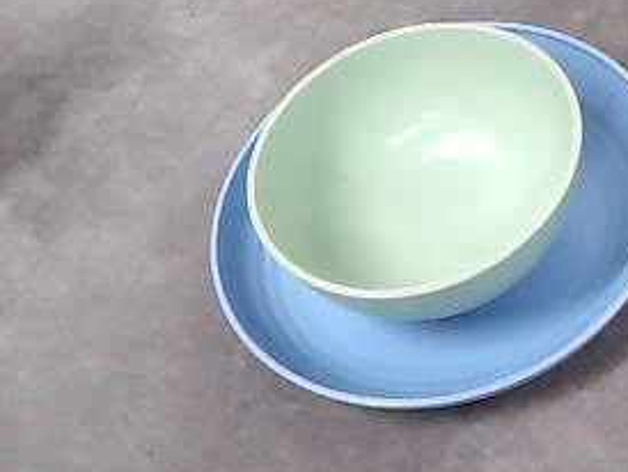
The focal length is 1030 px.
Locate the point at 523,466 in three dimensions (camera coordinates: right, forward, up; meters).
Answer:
(0.079, 0.378, -0.086)

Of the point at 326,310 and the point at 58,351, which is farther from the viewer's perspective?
the point at 58,351

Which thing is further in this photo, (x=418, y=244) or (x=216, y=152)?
(x=216, y=152)

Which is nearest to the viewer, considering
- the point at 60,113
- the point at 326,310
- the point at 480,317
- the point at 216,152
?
the point at 480,317

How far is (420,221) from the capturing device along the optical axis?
1.475 ft

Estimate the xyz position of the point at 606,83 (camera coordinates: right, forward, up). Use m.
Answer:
(0.126, 0.447, 0.066)

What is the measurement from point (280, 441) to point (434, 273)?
94 mm

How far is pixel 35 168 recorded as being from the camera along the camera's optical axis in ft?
1.84

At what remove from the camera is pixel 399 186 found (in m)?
0.46

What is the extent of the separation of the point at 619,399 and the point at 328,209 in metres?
0.15

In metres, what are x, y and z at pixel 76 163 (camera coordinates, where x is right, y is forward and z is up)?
(-0.122, 0.554, 0.036)

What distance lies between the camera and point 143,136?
551 mm

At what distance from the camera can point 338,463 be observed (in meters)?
0.41

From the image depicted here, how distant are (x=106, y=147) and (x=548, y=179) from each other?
247 mm

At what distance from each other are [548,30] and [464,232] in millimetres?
110

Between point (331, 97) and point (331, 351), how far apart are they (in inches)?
4.33

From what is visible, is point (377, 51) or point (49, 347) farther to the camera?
point (49, 347)

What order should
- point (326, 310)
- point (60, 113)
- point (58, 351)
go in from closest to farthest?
1. point (326, 310)
2. point (58, 351)
3. point (60, 113)

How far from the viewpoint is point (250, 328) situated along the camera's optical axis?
16.83 inches

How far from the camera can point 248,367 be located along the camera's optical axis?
17.61 inches

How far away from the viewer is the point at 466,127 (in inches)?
17.90

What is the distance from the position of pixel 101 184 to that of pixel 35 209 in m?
0.04

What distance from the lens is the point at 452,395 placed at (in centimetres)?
38.1
